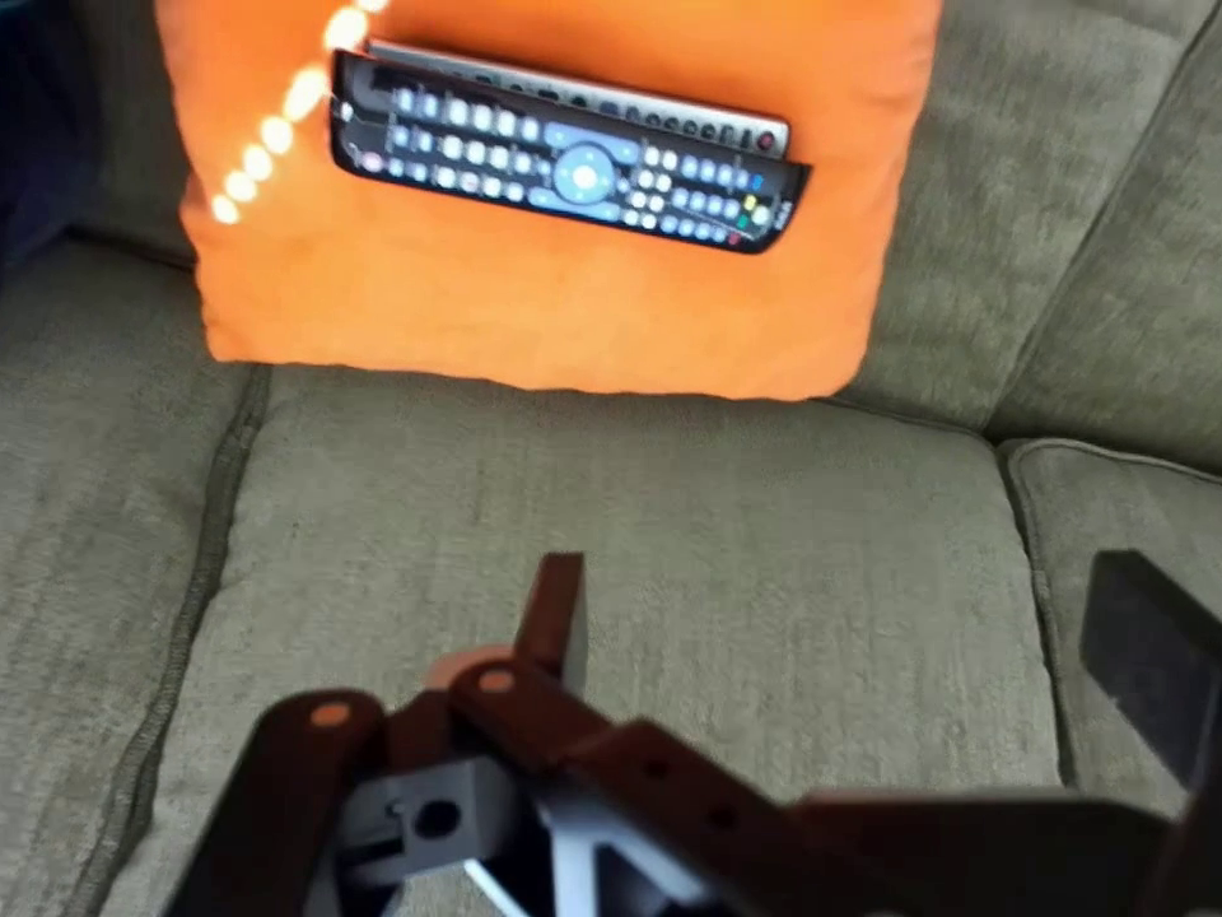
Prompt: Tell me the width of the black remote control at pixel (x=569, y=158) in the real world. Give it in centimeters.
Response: Around 4.5 cm, I'd say.

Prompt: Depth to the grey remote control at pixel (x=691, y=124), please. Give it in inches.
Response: 16.4 in or so.

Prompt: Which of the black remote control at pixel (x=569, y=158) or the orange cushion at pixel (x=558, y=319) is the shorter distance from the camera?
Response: The black remote control, by the look of it.

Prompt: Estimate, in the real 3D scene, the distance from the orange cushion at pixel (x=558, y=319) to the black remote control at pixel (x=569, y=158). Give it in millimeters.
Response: Around 105 mm.

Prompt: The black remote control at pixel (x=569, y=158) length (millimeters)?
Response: Around 203 mm, longest side.

